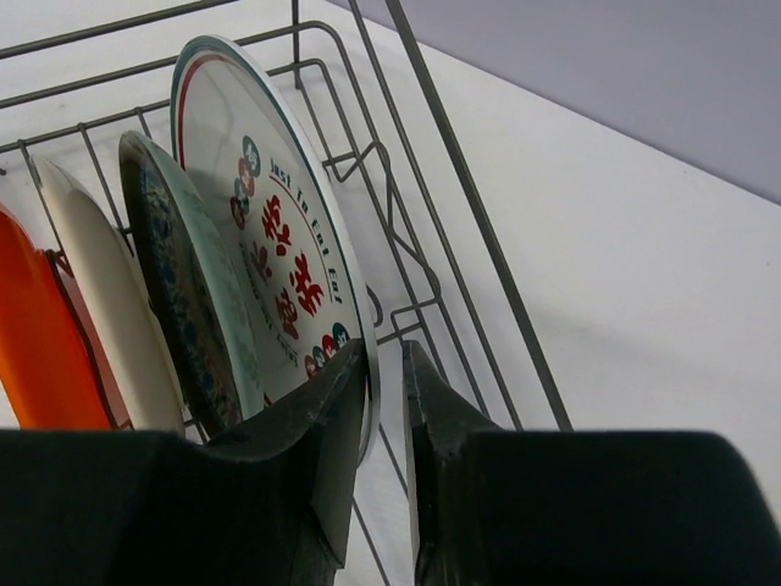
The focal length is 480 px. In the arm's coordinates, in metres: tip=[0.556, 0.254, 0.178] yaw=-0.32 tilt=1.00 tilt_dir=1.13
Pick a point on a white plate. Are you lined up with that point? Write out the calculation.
White plate: at (120, 314)
Spot straight below the gripper: (382, 350)
Offset right in the picture ≈ -0.079 m
Offset up in the picture ≈ 0.011 m
Picture right, in the arm's axes = (cos(yaw), sin(yaw)) = (cos(-0.32), sin(-0.32)) = (0.949, -0.315)
Picture up, in the arm's axes = (-sin(yaw), cos(yaw)) = (0.315, 0.949)
Move = offset right · picture right + offset up · picture up = -0.079 · (0.949, -0.315) + 0.011 · (0.315, 0.949) = (-0.072, 0.035) m
Target = tip + move = (0.556, 0.254) + (-0.072, 0.035) = (0.484, 0.289) m
Distance to move = √((-0.072)² + 0.035²) = 0.080 m
Lined up (within 0.02 m)? 0.080 ≥ 0.02, so no
